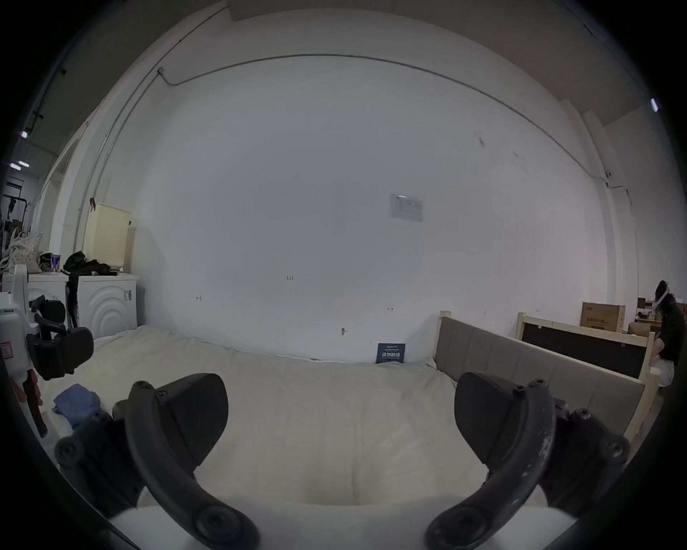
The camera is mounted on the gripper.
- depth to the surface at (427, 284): 1209 millimetres
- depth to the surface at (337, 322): 1179 millimetres
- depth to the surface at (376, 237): 1200 millimetres
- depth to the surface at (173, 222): 1139 millimetres
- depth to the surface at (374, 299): 1192 millimetres
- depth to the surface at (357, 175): 1201 millimetres
